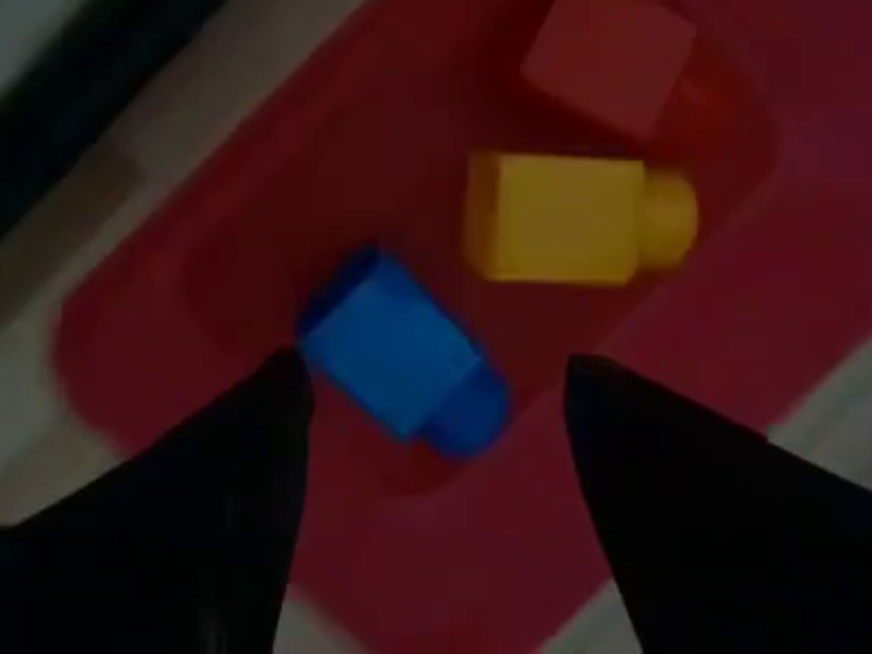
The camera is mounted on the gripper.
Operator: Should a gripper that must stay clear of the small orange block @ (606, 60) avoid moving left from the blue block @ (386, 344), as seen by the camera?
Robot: no
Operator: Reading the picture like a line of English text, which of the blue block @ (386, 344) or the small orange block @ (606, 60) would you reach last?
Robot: the small orange block
